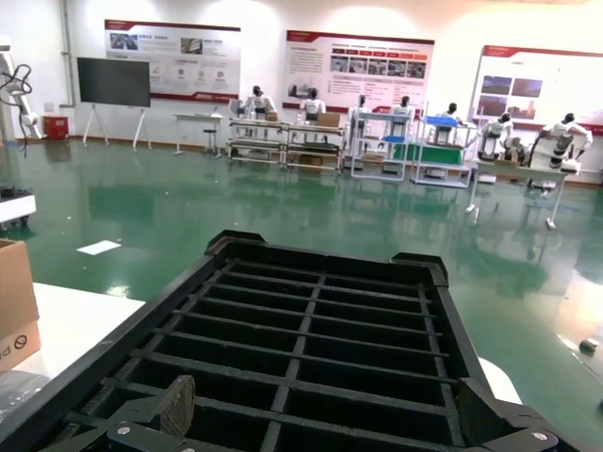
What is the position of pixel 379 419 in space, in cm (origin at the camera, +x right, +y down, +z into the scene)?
(6.3, 15.9, 30.5)

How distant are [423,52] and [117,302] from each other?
6.040m

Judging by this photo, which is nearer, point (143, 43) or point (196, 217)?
point (196, 217)

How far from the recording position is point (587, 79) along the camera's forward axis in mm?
5271

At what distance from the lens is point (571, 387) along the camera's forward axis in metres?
1.665

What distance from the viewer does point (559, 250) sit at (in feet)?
11.285

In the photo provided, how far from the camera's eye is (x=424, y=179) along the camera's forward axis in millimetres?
5649

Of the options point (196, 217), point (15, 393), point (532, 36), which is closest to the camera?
point (15, 393)

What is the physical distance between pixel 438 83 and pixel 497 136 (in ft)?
4.576

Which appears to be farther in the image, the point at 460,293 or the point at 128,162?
the point at 128,162

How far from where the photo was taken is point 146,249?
2.743 m

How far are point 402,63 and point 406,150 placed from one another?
4.647 feet

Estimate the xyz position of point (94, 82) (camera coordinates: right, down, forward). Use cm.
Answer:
(-346.1, -242.3, 605.6)

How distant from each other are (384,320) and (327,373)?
0.124 metres

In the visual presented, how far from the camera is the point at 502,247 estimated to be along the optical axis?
339.5cm

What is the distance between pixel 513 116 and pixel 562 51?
41.47 inches

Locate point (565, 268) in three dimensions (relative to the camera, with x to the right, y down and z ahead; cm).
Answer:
(218.1, 33.7, 303.6)

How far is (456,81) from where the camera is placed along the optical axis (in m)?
5.594

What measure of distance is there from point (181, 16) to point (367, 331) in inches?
268.99

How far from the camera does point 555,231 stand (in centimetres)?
401.6

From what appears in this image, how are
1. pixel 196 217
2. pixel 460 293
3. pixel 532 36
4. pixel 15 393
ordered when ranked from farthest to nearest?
pixel 532 36, pixel 196 217, pixel 460 293, pixel 15 393

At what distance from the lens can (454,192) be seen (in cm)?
527.0

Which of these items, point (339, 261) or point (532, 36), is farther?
point (532, 36)
